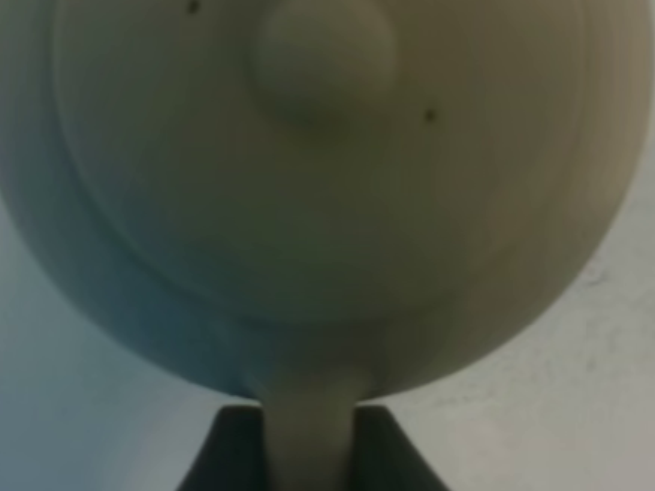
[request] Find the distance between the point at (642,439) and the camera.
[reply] It's roughly 25.1 cm from the lens.
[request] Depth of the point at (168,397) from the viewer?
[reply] Approximately 25.4 cm.
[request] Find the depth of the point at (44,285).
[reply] Close to 25.0 cm.
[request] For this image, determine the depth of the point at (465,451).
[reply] The depth is 25.3 cm.
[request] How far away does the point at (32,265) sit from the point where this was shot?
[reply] It's roughly 24.9 cm from the lens.
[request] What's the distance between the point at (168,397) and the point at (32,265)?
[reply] 5.3 cm or so.
